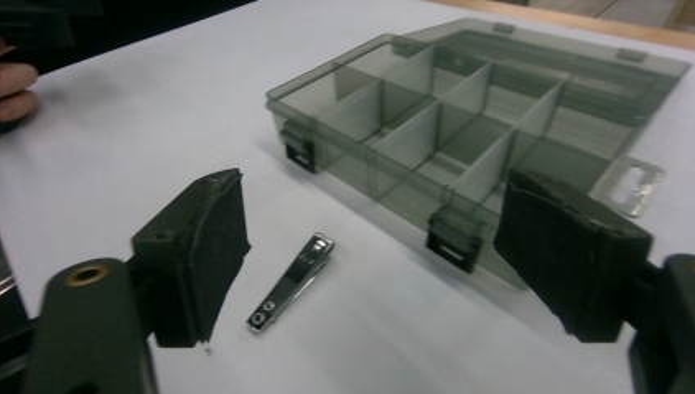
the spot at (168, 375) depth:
15.8cm.
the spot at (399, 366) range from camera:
15.2cm.
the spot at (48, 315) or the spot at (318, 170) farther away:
The spot at (318, 170).
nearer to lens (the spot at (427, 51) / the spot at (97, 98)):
The spot at (427, 51).
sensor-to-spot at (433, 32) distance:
37.7cm.
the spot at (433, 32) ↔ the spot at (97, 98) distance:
34.8cm.
